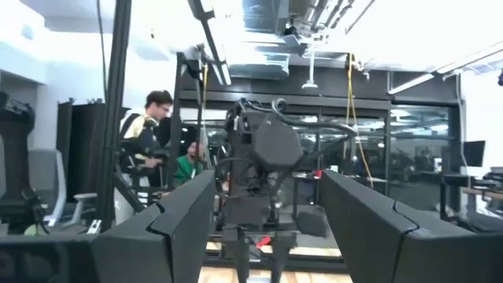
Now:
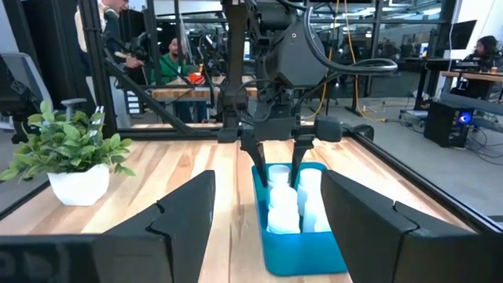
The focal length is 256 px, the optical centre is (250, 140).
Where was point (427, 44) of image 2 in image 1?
[440, 159]
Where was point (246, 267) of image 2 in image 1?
out of view
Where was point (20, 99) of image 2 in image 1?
[24, 204]
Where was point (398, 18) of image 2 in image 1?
[407, 132]
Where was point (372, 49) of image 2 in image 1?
[385, 158]
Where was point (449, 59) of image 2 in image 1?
[466, 175]
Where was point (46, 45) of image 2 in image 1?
[81, 141]
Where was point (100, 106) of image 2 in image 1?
[98, 219]
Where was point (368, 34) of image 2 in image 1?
[381, 144]
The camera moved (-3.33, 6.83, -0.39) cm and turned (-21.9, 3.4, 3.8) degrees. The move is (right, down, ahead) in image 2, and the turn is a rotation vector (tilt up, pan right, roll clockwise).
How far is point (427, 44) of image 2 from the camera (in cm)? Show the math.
Same point in image 1: (440, 159)
Lens distortion: small
Corrected for the turn = (440, 159) rotated by (21.9, -3.4, -3.8) degrees = (424, 47)
Disparity in x = 424 − 427 = -3 px, too small to triangulate
Depth by eye ≈ 449.2 cm
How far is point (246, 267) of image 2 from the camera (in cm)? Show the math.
Same point in image 1: out of view, so can't triangulate
Depth by eye ≈ 31.4 cm
